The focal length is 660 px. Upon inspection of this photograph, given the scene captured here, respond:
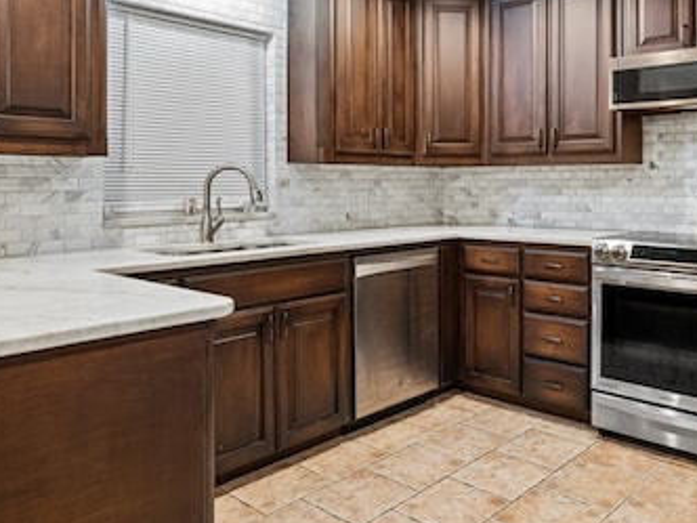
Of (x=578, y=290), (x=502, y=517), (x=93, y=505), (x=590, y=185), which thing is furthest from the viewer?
(x=590, y=185)

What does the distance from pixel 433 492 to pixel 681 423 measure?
116 centimetres

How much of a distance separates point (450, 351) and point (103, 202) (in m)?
1.95

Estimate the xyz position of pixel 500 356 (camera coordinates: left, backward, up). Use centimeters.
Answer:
(-85, -363, -52)

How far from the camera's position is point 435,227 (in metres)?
4.27

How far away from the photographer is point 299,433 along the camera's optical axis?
10.3 ft

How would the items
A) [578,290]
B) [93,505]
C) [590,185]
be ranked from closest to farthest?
[93,505] < [578,290] < [590,185]

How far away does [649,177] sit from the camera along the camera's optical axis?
3.57 metres

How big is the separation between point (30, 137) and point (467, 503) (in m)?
2.14

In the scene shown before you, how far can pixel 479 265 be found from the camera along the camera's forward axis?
3.66m

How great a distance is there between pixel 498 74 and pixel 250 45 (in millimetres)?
1484

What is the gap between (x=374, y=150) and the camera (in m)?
3.86

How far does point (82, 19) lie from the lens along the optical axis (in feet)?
8.73

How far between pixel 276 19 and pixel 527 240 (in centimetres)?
187

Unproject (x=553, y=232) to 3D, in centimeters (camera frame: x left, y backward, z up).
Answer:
(-118, -367, 17)

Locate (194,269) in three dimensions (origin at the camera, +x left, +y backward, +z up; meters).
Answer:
(0.58, -2.71, -0.02)

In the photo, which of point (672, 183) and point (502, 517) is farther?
point (672, 183)

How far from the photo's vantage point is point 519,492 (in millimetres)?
2697

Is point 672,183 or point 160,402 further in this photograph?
point 672,183

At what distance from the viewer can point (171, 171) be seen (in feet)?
11.3

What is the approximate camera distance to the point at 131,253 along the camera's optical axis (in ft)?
9.69

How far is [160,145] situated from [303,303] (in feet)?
3.60
